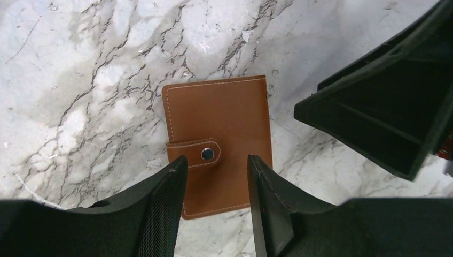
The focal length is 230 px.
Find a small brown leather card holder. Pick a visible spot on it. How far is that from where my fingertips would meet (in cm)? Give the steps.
Where the fingertips would meet: at (217, 160), depth ≈ 14.9 cm
Small brown leather card holder: at (216, 109), depth ≈ 17.2 cm
Forward = object depth − fingertip depth = 17.2 − 14.9 = 2.3 cm
Right of the fingertips ≈ -0.2 cm
Down from the fingertips ≈ -3.5 cm
Total distance = √(forward² + right² + down²) = √(2.3² + (-0.2)² + (-3.5)²) = 4.2 cm
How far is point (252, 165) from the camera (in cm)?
12.9
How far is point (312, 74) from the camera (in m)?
0.198
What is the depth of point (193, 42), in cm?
17.2
